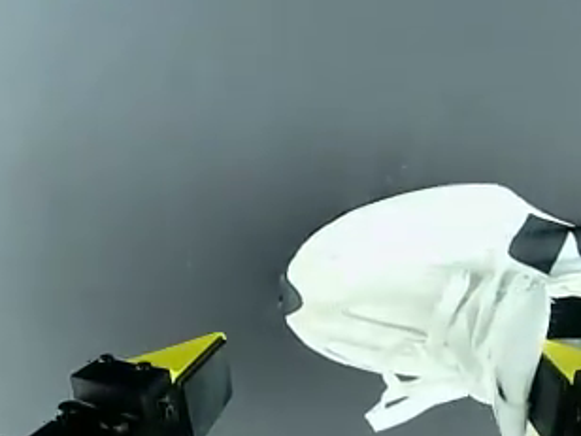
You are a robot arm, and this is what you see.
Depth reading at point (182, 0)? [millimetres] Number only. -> 231
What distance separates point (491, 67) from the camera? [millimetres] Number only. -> 214
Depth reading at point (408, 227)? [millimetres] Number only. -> 189
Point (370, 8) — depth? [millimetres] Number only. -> 218
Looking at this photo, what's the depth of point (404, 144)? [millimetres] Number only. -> 228
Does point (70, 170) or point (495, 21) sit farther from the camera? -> point (70, 170)
